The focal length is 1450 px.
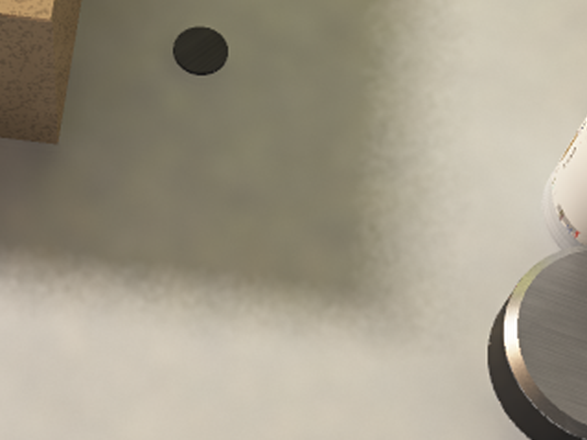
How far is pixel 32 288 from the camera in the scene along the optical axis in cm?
59.0

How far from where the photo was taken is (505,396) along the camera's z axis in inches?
22.90

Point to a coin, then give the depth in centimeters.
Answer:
[201,50], 64.8 centimeters

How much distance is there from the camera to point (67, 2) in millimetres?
585

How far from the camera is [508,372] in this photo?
571 millimetres

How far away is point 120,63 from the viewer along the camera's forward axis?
64.2cm

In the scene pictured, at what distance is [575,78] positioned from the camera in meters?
0.668
